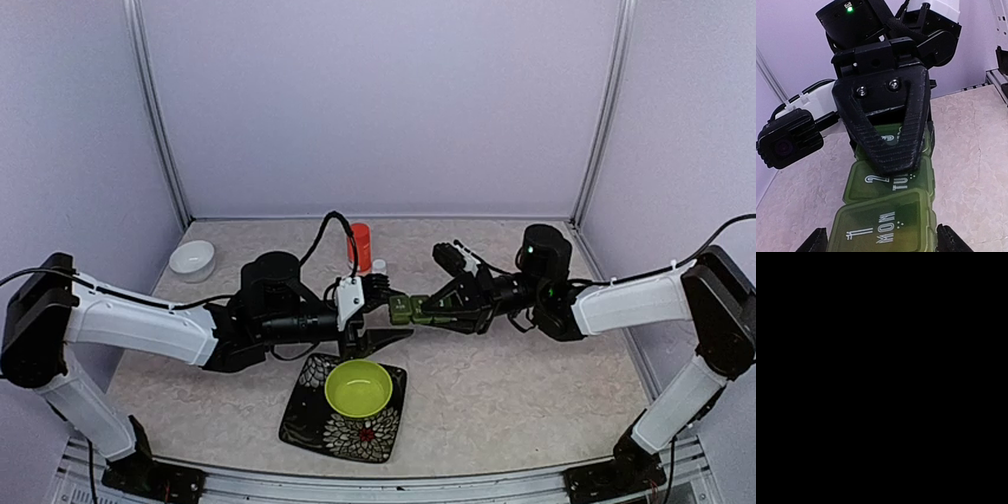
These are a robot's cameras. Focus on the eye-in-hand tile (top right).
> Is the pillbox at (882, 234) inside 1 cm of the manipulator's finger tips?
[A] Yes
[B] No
B
